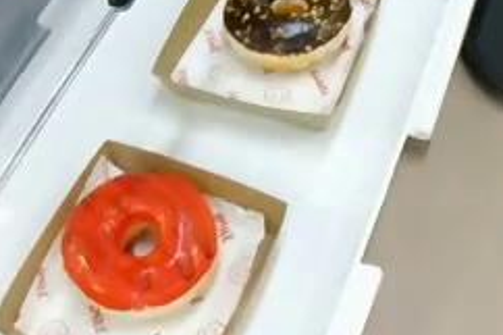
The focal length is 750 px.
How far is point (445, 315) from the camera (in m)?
0.433
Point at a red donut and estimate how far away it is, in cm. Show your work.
Position in the image: (140, 242)
Edges: (63, 244), (219, 244)
Size in pixels = 219 - 63 = 156 px
Real size ≈ 9.3 cm
Distance = focal length · real size / size in pixels = 750 · 9.3 / 156 = 44.7 cm
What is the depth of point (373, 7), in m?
0.555
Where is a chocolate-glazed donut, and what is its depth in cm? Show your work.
Position in the image: (287, 15)
Edges: (223, 16), (350, 16)
Size in pixels = 350 - 223 = 127 px
Real size ≈ 9.1 cm
Distance = focal length · real size / size in pixels = 750 · 9.1 / 127 = 53.7 cm
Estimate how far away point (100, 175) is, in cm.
47.8
